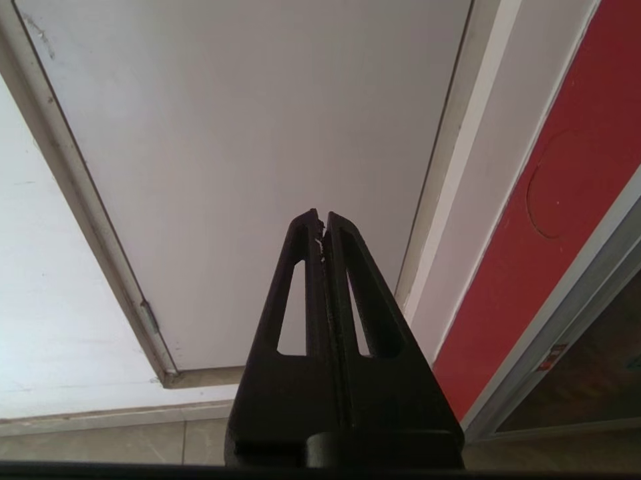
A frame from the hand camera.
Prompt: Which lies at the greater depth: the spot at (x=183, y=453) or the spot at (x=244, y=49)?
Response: The spot at (x=183, y=453)

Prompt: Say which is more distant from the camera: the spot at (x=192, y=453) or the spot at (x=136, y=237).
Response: The spot at (x=192, y=453)

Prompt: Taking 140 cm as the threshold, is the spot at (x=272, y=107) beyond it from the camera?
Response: No

